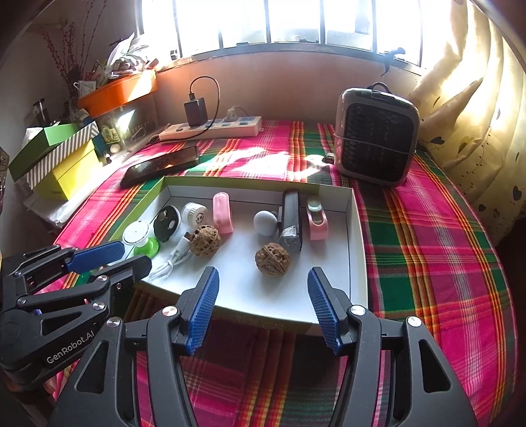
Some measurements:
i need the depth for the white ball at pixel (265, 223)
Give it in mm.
Roughly 201 mm.
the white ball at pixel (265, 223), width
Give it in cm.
Roughly 2.4 cm.
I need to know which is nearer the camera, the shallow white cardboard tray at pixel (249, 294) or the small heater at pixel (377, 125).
The shallow white cardboard tray.
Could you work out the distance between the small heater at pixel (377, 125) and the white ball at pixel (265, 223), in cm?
Roughly 18.9 cm.
